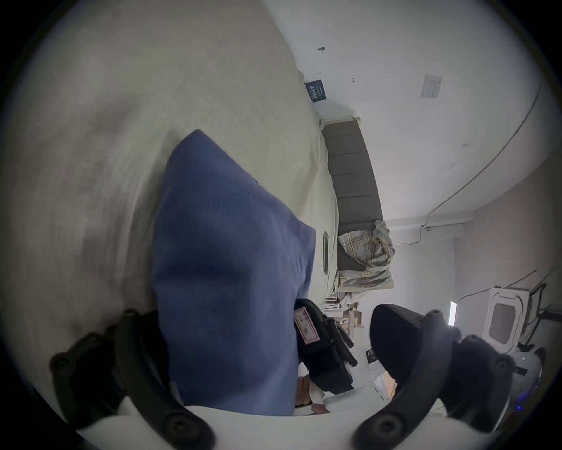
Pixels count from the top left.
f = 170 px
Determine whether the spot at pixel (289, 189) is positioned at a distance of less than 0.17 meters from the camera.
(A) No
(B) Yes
A

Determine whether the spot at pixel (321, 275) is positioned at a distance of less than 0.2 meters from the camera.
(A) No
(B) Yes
A

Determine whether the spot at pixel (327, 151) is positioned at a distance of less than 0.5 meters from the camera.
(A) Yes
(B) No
B

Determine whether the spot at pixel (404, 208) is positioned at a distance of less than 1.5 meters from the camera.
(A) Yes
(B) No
B

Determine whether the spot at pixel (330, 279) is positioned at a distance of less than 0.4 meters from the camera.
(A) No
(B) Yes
A

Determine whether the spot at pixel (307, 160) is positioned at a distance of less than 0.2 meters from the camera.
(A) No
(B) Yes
A

